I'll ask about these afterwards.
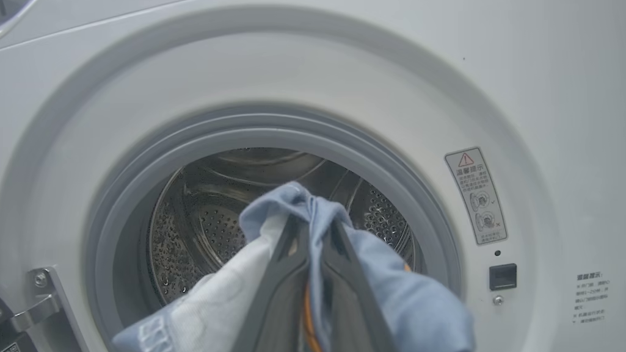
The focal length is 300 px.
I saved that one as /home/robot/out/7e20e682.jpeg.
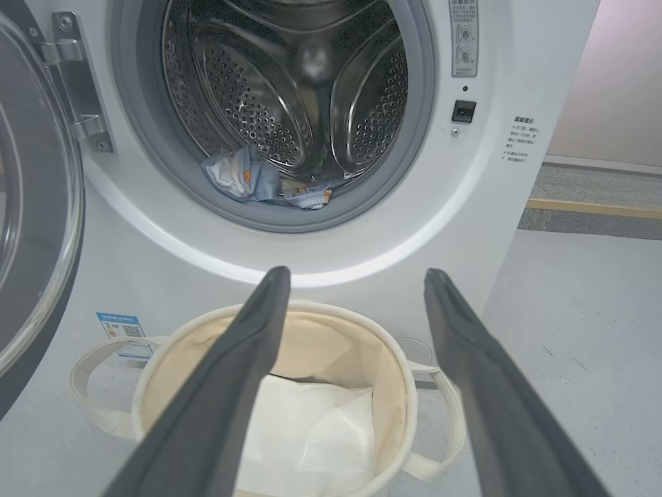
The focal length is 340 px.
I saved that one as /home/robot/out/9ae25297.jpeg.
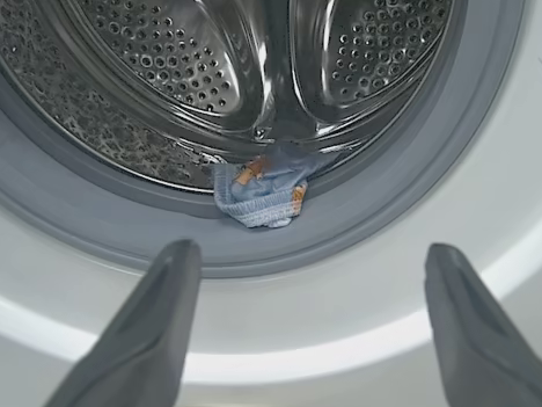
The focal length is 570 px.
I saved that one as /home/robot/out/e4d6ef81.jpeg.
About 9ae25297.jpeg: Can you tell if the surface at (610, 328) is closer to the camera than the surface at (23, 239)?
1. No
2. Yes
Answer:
1
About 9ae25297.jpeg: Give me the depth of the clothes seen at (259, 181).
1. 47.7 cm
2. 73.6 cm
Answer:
1
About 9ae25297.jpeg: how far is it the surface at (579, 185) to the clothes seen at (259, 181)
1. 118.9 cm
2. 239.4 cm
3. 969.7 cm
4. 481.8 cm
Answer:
1
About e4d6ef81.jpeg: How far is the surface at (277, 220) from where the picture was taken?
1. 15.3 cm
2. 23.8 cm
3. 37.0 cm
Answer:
3
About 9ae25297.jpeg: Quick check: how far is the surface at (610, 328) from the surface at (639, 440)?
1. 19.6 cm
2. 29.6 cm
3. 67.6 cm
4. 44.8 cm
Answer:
2
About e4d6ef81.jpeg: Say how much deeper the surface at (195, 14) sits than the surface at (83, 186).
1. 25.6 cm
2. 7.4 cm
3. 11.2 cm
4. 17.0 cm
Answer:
1
